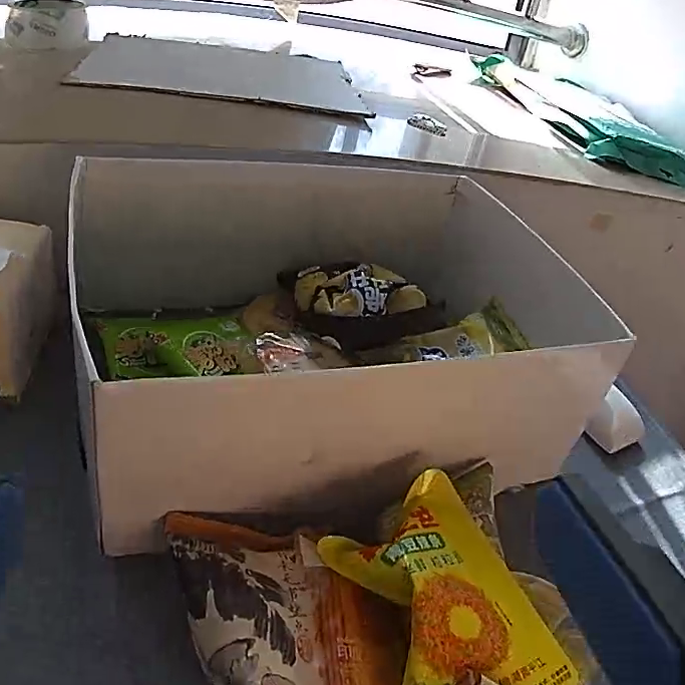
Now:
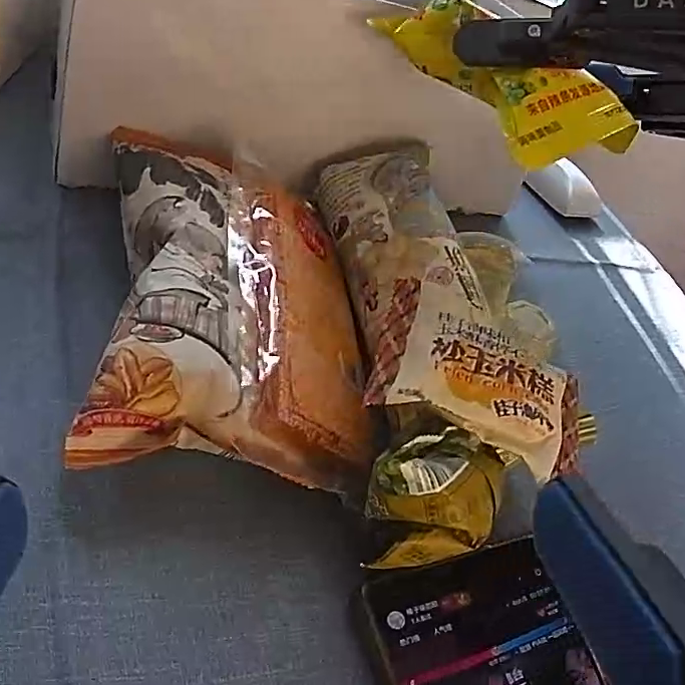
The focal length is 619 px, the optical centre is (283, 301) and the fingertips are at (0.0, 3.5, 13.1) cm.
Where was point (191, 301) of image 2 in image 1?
out of view
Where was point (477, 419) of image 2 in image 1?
out of view
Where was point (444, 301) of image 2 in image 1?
out of view
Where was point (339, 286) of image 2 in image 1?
[402, 666]
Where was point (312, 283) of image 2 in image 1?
out of view
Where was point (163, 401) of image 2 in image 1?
out of view
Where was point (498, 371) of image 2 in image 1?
out of view
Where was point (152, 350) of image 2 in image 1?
out of view
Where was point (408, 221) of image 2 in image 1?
[463, 584]
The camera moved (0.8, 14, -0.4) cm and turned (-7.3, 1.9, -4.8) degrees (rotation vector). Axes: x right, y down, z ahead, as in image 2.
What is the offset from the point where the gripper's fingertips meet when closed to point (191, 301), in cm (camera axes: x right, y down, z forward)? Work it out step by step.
In image 1: out of view, so can't triangulate
Depth ≈ 19.4 cm
Right of the camera = (x - centre x) * depth / focal length = (191 - 283) * 19.4 / 619 = -2.9 cm
Down from the camera = (y - centre y) * depth / focal length = (301 - 301) * 19.4 / 619 = 0.0 cm
From the fingertips = (right, down, depth) - fingertips = (-2.9, 0.0, 19.4) - (0.0, 3.5, 13.1) = (-2.9, -3.5, 6.3) cm
Is that point where the fingertips would close? no
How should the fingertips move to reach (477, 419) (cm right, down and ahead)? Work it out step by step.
In image 1: out of view, so can't triangulate
Depth ≈ 17.9 cm
Right of the camera ≈ 5.9 cm
Down from the camera ≈ 3.6 cm
From the fingertips = (right, down, depth) - fingertips = (5.9, 3.6, 17.9) - (0.0, 3.5, 13.1) = (5.9, 0.1, 4.8) cm
Is that point where the fingertips would close? no
